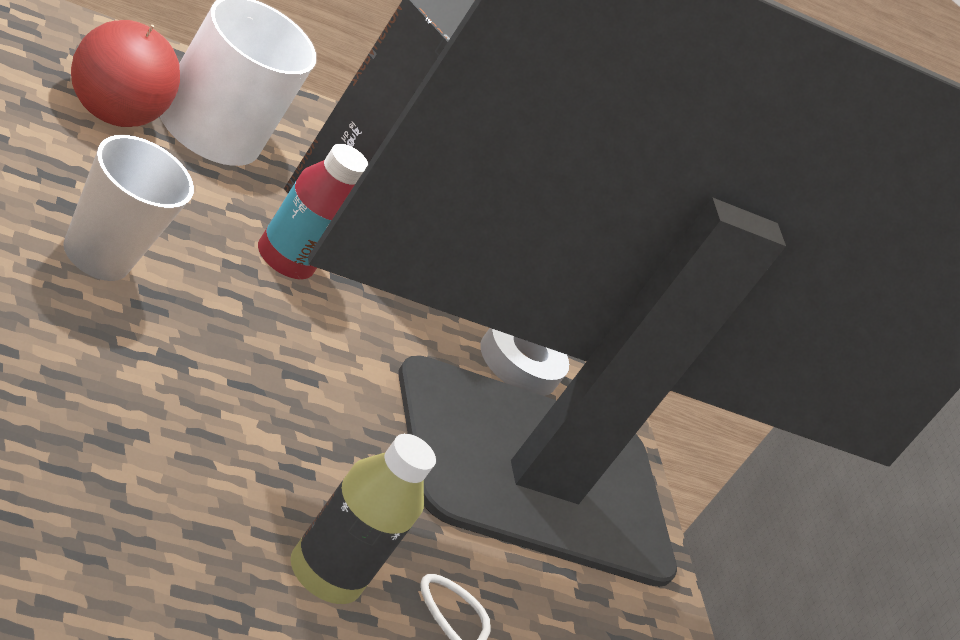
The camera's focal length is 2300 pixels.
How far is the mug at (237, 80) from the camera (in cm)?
186.3
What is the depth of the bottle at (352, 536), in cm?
156.2
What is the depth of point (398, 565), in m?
1.558
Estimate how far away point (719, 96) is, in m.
1.500
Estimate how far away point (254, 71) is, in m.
1.745
